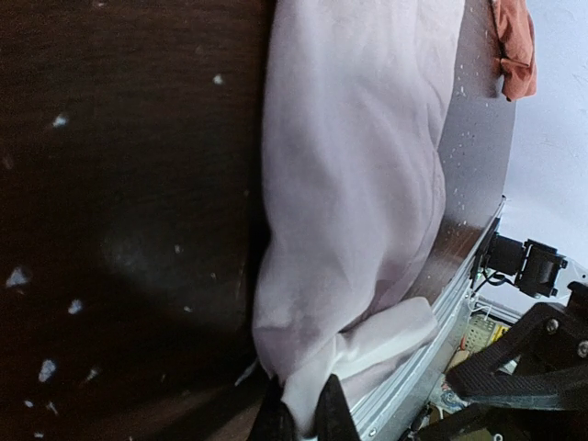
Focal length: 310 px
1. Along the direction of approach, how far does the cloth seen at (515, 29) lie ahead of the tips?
around 22.5 cm
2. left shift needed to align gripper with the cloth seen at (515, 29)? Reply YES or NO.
NO
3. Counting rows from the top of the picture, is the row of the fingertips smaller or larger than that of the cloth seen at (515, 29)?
larger
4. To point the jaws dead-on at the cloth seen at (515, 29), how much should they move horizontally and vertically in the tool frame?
right 21.4 cm; up 18.0 cm
